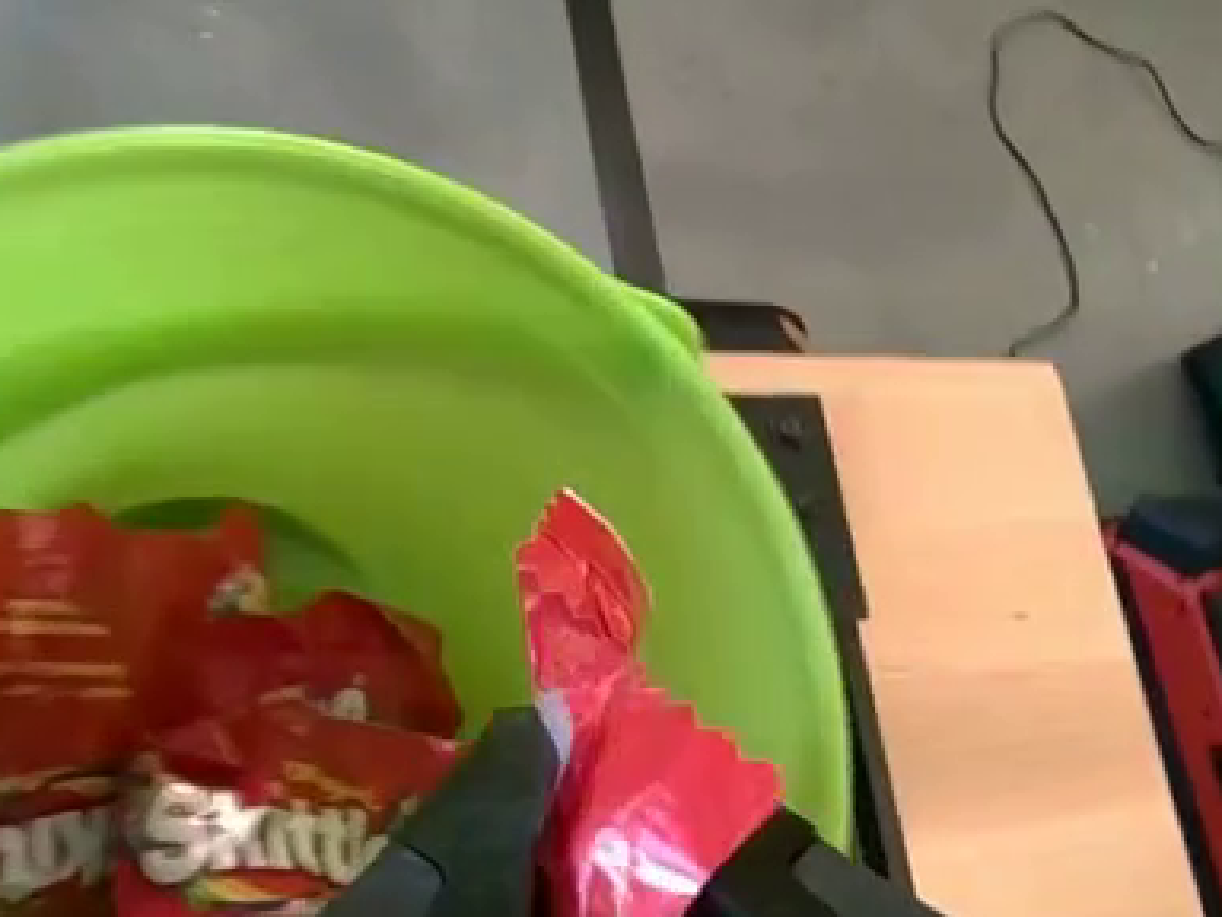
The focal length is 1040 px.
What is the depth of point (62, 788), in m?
0.130
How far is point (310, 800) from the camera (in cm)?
13.8
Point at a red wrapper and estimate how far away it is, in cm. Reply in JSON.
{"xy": [625, 794], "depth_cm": 7.9}
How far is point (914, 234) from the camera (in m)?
1.569
